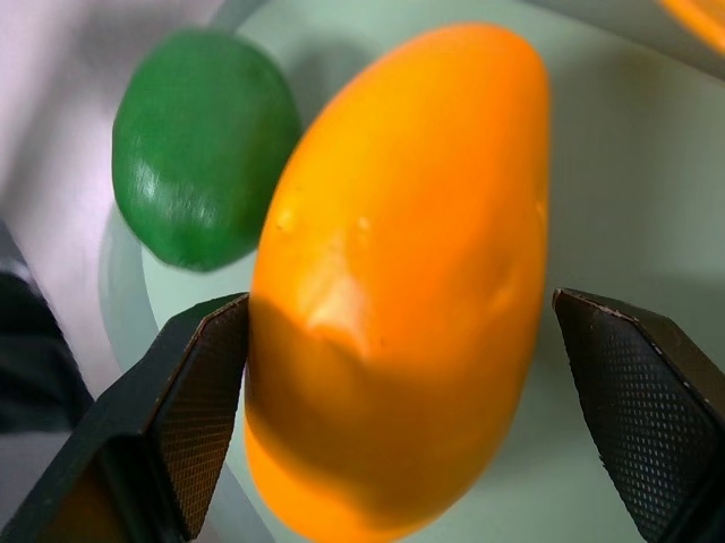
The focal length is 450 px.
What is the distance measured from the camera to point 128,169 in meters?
0.119

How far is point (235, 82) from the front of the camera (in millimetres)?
115

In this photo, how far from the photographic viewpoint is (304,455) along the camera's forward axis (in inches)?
3.03

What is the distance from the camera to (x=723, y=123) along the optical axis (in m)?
0.093

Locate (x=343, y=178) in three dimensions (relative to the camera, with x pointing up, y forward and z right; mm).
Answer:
(15, 73, -2)

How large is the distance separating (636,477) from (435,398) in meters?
0.035

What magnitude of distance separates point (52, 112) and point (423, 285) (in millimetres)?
260

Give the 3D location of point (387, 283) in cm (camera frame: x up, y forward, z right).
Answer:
(-0.2, 7.0, 0.5)

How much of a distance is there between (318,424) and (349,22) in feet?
0.400

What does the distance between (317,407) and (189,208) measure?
69 mm

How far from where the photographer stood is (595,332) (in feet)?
0.264

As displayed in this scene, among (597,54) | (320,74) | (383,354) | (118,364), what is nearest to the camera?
(383,354)

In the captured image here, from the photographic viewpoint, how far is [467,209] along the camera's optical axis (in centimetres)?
7.0

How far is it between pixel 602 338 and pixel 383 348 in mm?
40

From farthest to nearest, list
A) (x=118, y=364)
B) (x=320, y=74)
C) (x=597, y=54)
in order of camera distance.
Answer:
(x=118, y=364)
(x=320, y=74)
(x=597, y=54)

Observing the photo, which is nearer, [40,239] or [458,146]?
[458,146]

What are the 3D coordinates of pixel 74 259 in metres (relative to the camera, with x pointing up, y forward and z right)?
(0.005, 0.222, -0.141)

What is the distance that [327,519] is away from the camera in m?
0.079

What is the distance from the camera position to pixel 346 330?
0.071 meters

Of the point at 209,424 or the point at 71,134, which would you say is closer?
the point at 209,424

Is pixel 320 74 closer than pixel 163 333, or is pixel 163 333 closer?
pixel 163 333

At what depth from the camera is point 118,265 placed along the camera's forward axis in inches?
7.89

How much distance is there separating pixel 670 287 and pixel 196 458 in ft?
0.331
